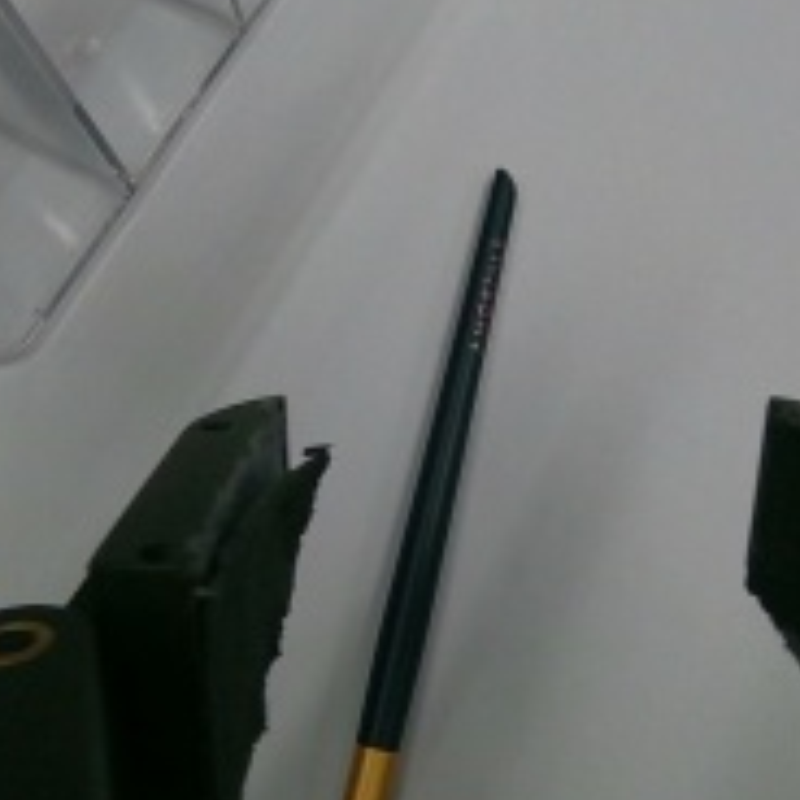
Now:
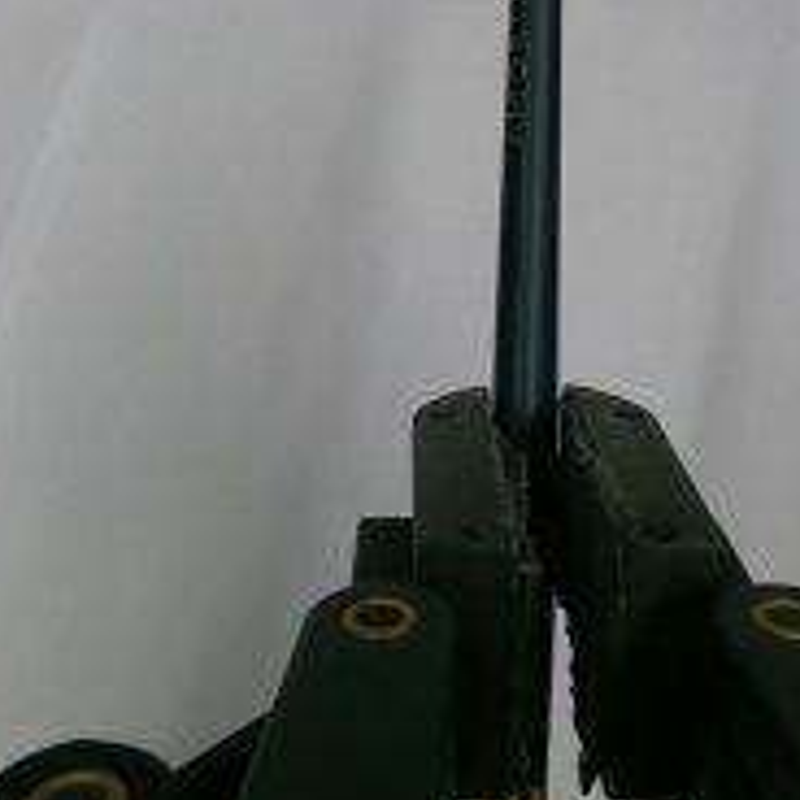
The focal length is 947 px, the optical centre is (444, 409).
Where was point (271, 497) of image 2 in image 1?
[658, 404]
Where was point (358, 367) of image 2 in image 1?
[774, 286]
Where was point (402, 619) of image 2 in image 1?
on the gripper
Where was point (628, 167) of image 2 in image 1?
out of view
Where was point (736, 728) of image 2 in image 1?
on the gripper
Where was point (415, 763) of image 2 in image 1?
on the gripper
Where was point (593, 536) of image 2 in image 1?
on the gripper
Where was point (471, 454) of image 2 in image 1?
on the gripper
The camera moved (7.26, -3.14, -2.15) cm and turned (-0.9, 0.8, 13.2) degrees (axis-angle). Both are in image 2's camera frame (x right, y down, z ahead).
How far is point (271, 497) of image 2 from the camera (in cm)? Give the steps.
Same point in image 1: (658, 404)
Lens distortion: small
Corrected for the turn = (658, 404) rotated by (0.9, -0.8, -13.2) degrees = (636, 342)
Shift in x = 636 - 271 = 365 px
Pixels from centre = 636 - 444 = 192 px
Depth = (focal length × move right - pixels from centre × move ahead) / shift = (947 × 7.26 - 192 × (-2.15)) / 365 = (6875.22 - (-412.8)) / 365 = 7288.02 / 365 = 20.0 cm
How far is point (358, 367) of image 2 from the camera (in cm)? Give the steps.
Same point in image 1: (774, 286)
Lens distortion: small
Corrected for the turn = (774, 286) rotated by (0.9, -0.8, -13.2) degrees = (722, 201)
Shift in x = 722 - 358 = 364 px
Pixels from centre = 722 - 444 = 278 px
Depth = (focal length × move right - pixels from centre × move ahead) / shift = (947 × 7.26 - 278 × (-2.15)) / 364 = (6875.22 - (-597.7)) / 364 = 7472.92 / 364 = 20.5 cm
